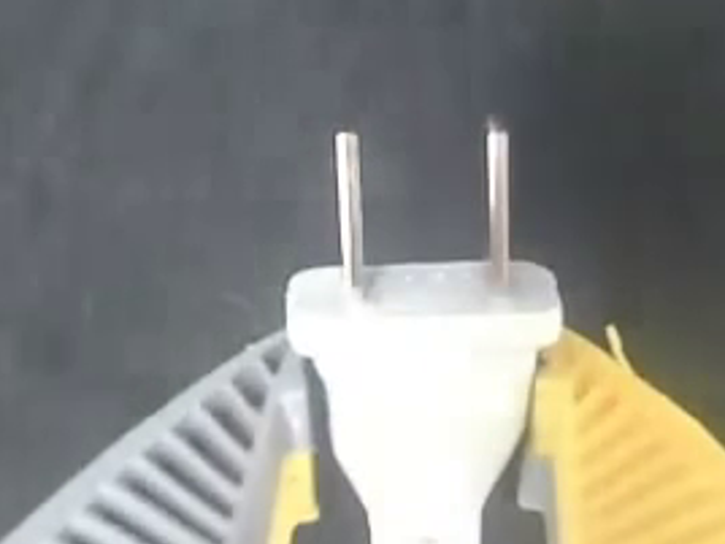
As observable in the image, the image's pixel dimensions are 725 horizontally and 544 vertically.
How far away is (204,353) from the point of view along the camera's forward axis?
0.497ft

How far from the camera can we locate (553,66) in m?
0.127

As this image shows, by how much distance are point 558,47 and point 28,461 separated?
0.284 ft

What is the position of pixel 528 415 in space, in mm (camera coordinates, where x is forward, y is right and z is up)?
(125, 17, -15)

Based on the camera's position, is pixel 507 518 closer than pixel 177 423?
No

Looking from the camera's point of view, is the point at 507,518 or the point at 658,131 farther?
the point at 507,518

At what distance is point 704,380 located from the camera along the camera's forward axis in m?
0.150

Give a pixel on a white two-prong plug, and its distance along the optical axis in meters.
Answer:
[426,447], 0.124 meters

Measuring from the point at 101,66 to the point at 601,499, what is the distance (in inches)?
2.69

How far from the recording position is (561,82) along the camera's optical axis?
12.8 cm

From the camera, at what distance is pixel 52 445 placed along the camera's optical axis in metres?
0.162

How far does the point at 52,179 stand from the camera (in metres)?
0.139

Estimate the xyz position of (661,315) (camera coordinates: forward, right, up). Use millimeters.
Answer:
(145, 36, -5)

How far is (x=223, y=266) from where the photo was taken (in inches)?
5.68

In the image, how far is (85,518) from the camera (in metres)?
0.100
